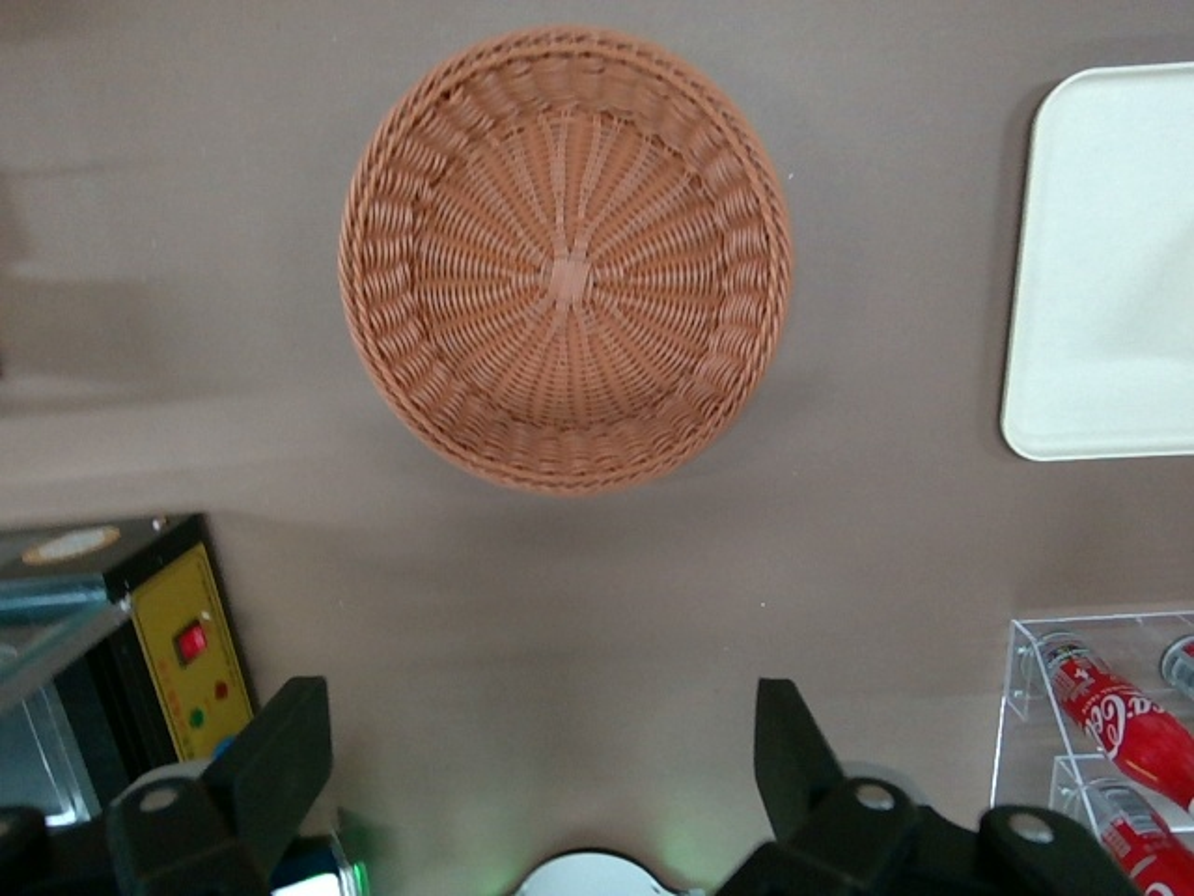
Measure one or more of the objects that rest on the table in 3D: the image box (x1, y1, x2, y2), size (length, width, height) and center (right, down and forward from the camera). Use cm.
round wicker basket: [340, 28, 793, 495]; [28.4, 28.0, 5.5]; [-2.0, -11.8, 49.5] cm

